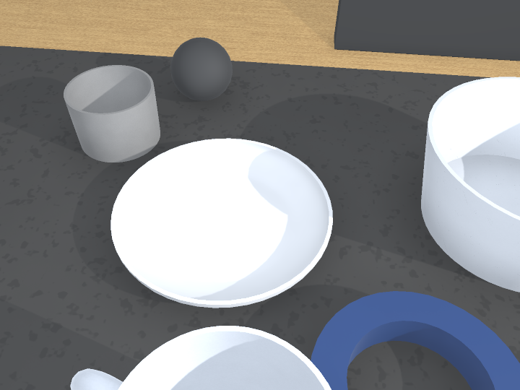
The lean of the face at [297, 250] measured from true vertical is 73 degrees.
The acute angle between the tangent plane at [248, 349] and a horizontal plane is 89 degrees.
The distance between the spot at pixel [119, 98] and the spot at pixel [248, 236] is 187 mm.
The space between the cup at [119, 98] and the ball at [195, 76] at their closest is 29 mm.
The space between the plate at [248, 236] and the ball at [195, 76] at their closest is 61 mm.
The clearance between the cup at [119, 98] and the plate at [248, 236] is 26 mm.
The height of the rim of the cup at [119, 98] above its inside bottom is 47 mm.
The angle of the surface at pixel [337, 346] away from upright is 90 degrees.
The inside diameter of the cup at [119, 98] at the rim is 66 mm.
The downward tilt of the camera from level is 46 degrees.
